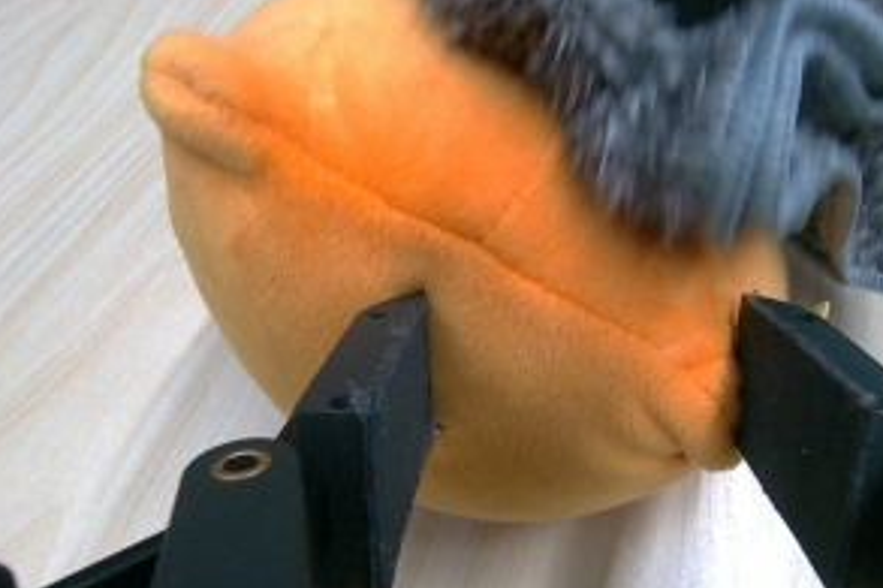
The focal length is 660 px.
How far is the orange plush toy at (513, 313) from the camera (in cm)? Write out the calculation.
Real size: about 10.0 cm
Endpoints: (149, 52), (727, 466)
Size in pixels = sqrt((727 - 149)^2 + (466 - 52)^2) = 711 px
Depth = focal length * real size / size in pixels = 660 * 10.0 / 711 = 9.3 cm
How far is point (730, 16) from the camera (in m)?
0.10
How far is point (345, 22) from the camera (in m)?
0.09
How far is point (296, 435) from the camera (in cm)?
6.8
